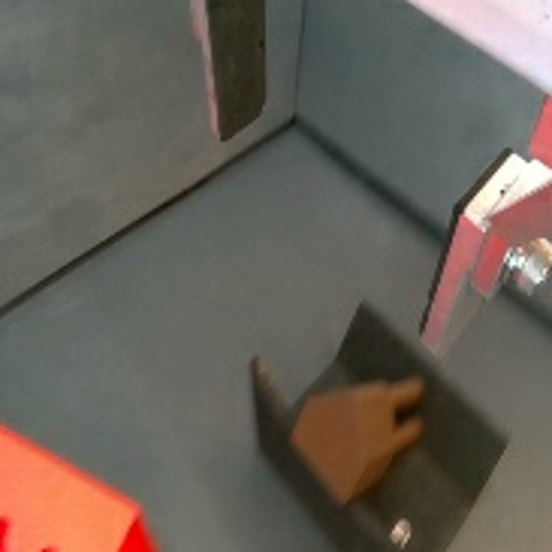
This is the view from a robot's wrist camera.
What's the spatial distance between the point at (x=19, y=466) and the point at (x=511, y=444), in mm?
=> 309 mm
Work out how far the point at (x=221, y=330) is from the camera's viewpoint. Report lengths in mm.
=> 376 mm
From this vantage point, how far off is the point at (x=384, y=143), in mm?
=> 460 mm
